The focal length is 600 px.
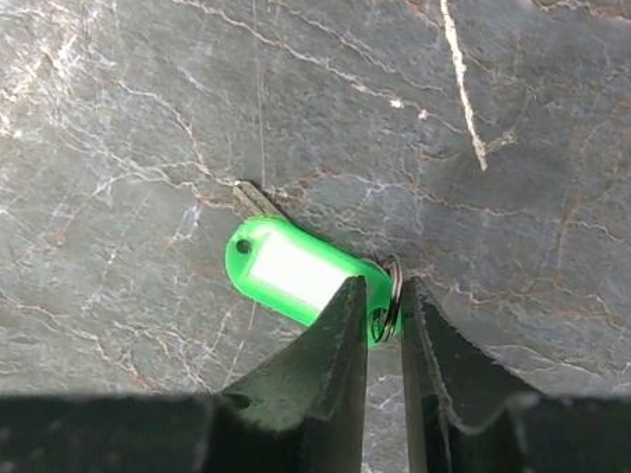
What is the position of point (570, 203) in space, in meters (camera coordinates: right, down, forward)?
(0.067, -0.009, 0.150)

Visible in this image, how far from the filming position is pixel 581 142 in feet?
0.477

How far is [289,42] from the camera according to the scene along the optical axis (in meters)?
0.141

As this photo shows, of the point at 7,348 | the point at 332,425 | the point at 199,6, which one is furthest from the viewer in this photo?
the point at 7,348

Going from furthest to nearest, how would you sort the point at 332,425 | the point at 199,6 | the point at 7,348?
1. the point at 7,348
2. the point at 199,6
3. the point at 332,425

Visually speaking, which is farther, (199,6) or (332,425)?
(199,6)

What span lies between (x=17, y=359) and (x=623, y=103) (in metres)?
0.168

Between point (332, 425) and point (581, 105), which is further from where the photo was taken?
point (581, 105)

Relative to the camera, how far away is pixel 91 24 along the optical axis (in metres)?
0.141

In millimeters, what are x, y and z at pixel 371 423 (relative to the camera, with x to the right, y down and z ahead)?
(16, 53, 170)

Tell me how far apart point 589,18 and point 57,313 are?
0.496 ft

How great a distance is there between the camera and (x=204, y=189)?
15.1 cm

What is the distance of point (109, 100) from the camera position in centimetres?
14.6

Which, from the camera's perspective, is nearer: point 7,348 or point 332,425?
point 332,425

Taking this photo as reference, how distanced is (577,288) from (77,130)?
13.3cm

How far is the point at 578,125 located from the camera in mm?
144

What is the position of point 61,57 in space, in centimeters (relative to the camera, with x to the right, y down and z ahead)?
(-5.7, -4.1, 14.3)

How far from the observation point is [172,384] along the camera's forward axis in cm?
16.7

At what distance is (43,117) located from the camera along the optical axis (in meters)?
0.147

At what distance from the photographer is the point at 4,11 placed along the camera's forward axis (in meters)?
0.141

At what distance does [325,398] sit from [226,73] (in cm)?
9.1

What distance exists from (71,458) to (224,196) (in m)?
0.120

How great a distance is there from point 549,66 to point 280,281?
0.085 meters
